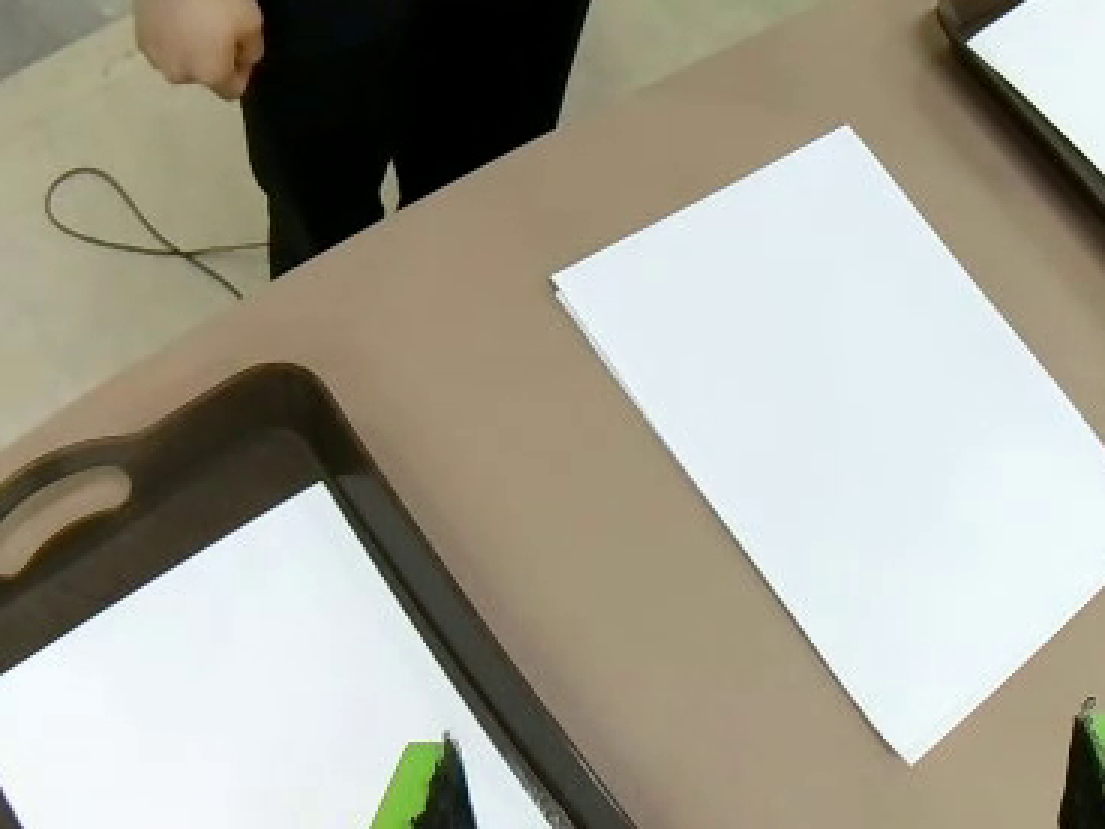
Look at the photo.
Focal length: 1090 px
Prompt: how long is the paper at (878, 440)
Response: 0.302 m

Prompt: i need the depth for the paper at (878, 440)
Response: 0.563 m

